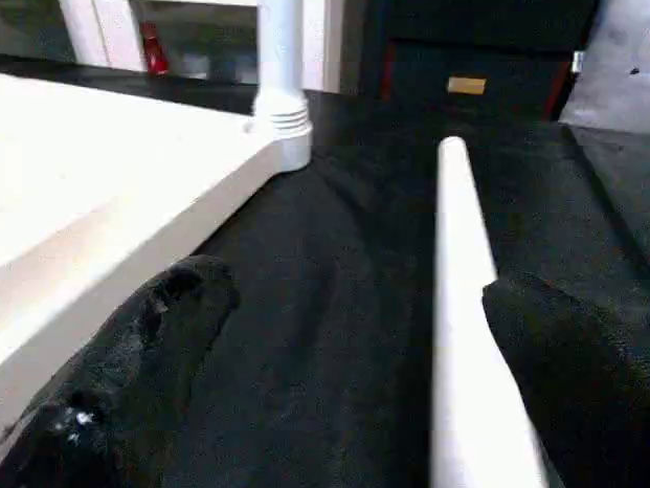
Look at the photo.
Question: In this photo, does the point at column 427, row 342 lie less than 40 cm from the point the shot was taken from?
(A) Yes
(B) No
Answer: A

Question: In this photo, does the point at column 425, row 256 lie less than 20 cm from the point the shot was taken from?
(A) Yes
(B) No
Answer: B

Question: In this photo, does the point at column 500, row 258 lie less than 60 cm from the point the shot was taken from?
(A) Yes
(B) No
Answer: A

Question: In this photo, does the point at column 429, row 248 lie less than 20 cm from the point the shot was taken from?
(A) No
(B) Yes
Answer: A

Question: In this photo, does the point at column 423, row 372 lie less than 49 cm from the point the shot was taken from?
(A) No
(B) Yes
Answer: B

Question: In this photo, does the point at column 71, row 192 lie less than 24 cm from the point the shot was taken from?
(A) No
(B) Yes
Answer: A

Question: Straight-line distance, the point at column 427, row 342 to the point at column 71, row 192?
(A) 15.0 cm
(B) 28.4 cm
Answer: B

